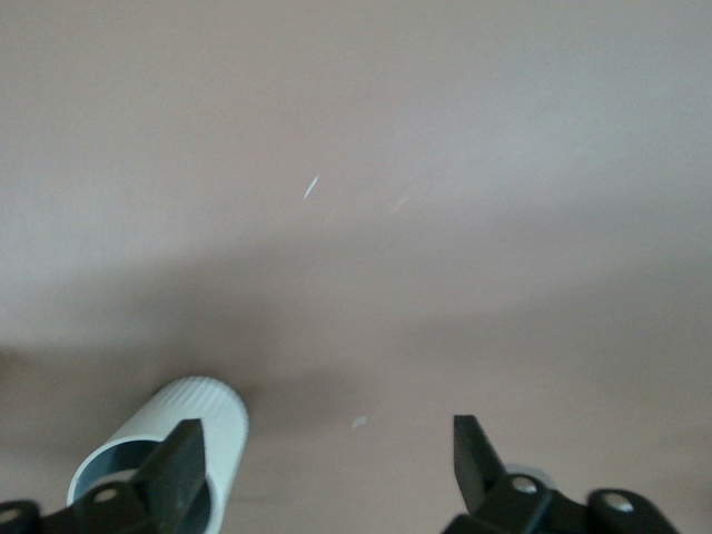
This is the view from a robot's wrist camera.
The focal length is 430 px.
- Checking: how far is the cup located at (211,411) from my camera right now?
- Estimated at 28.6 cm.
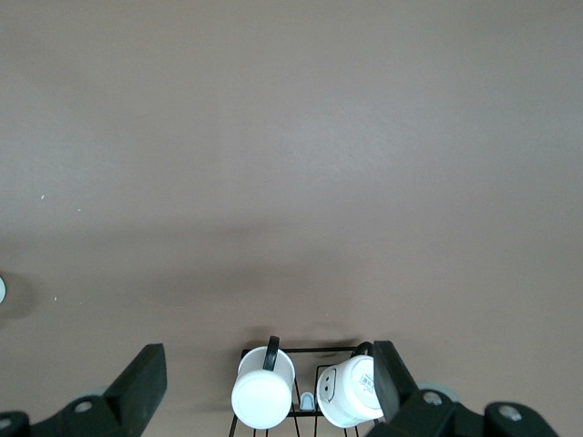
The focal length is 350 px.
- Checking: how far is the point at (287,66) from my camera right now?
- Estimated at 58.1 cm.
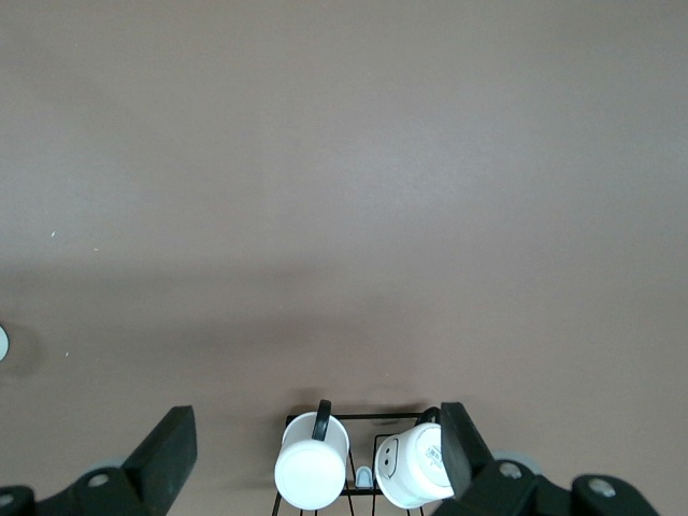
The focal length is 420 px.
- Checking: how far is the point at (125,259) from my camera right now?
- Estimated at 61.8 cm.
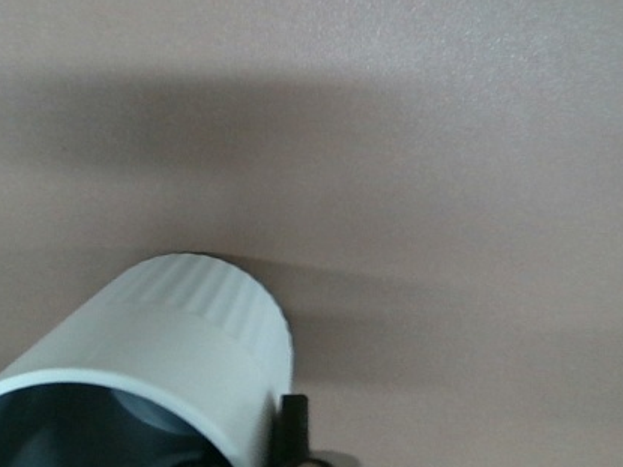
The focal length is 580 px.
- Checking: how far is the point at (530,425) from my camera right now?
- Estimated at 21.9 cm.
